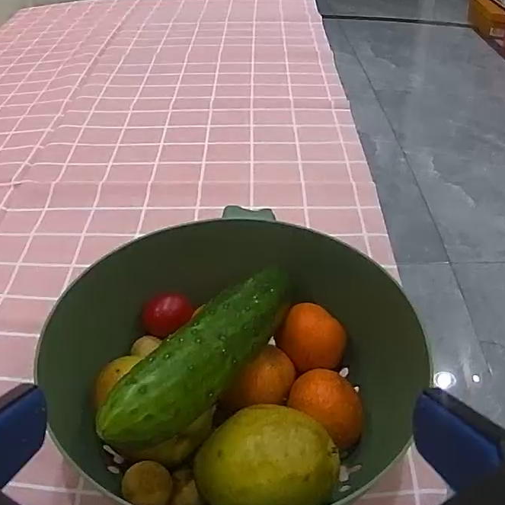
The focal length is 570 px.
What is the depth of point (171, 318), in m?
0.34
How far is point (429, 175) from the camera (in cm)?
128.5
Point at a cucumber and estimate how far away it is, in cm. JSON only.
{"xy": [195, 360], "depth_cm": 25.5}
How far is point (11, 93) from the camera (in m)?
0.72
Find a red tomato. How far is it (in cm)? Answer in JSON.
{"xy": [166, 311], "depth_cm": 33.9}
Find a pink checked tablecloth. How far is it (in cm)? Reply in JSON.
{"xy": [119, 109], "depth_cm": 65.6}
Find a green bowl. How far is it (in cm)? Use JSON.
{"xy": [88, 307], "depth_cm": 31.5}
